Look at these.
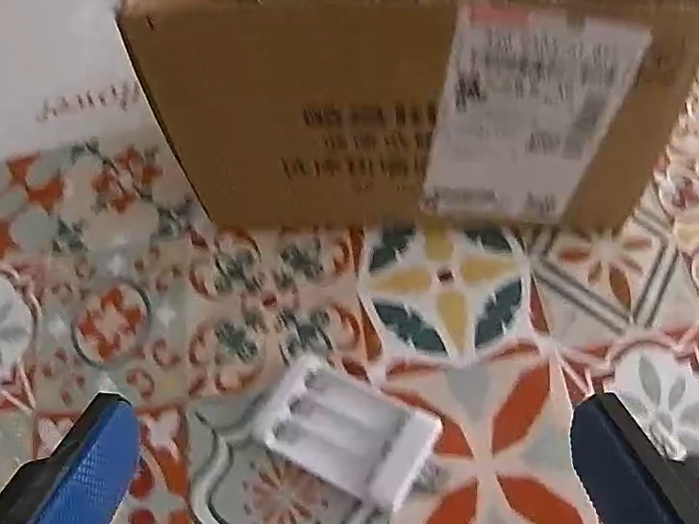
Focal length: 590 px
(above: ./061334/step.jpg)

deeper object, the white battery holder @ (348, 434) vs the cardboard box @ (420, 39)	white battery holder
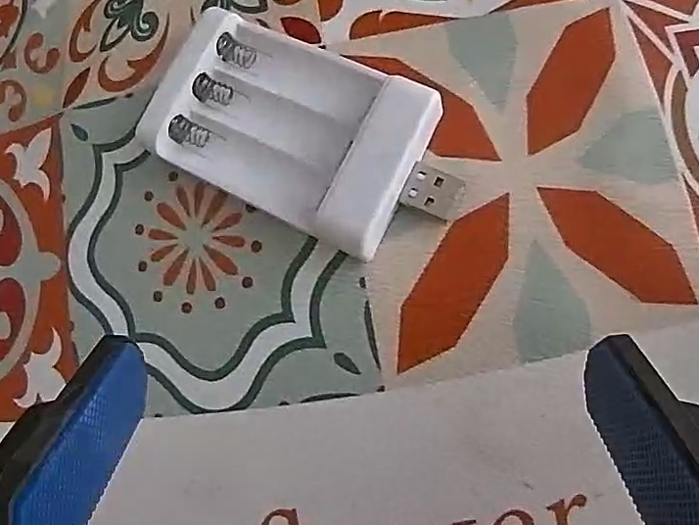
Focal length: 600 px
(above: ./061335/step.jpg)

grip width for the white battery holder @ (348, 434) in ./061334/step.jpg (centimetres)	5.0
